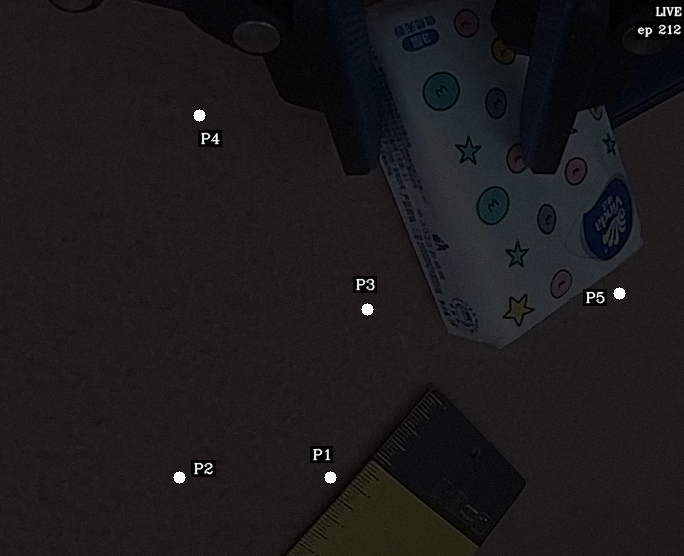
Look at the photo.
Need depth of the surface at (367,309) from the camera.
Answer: ~144 mm
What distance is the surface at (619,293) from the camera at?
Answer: ~175 mm
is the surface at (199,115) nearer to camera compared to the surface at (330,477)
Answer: Yep
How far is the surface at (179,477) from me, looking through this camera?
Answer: ~130 mm
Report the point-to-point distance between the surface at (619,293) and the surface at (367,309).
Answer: ~84 mm
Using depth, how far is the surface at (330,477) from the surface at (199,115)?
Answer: ~88 mm
